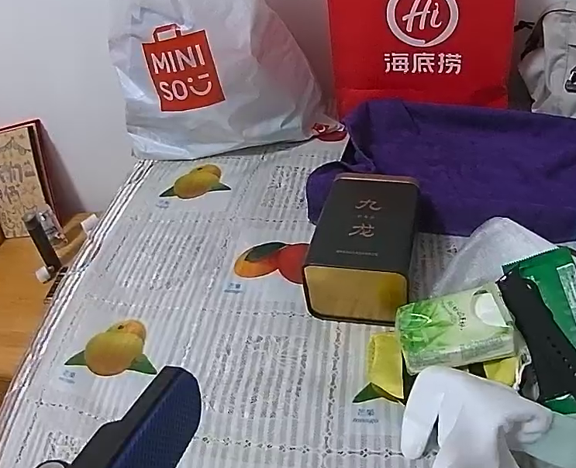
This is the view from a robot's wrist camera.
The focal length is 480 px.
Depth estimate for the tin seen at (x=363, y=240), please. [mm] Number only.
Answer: 355
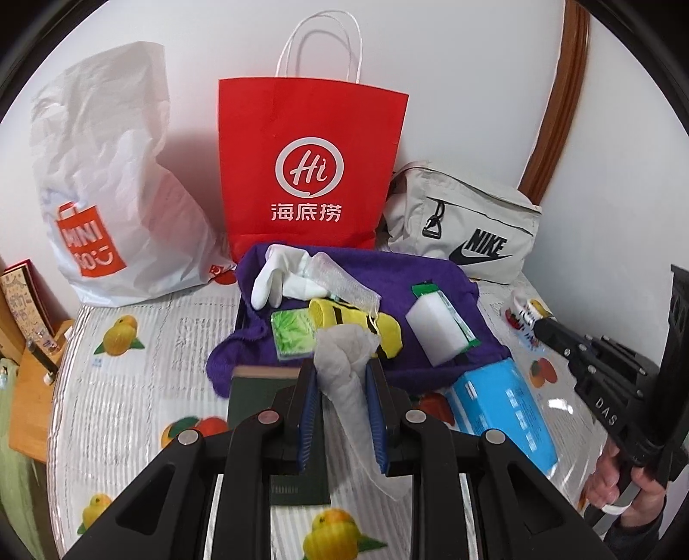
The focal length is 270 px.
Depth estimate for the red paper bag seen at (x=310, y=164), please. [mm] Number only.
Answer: 295
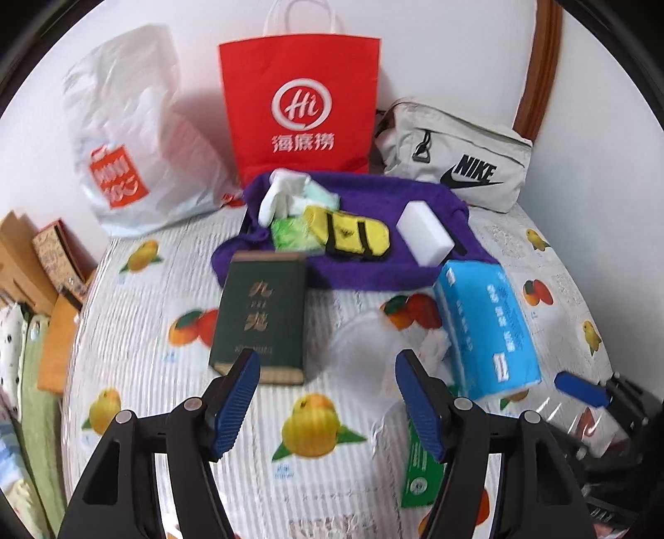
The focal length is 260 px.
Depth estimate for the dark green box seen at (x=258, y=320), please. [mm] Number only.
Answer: 206
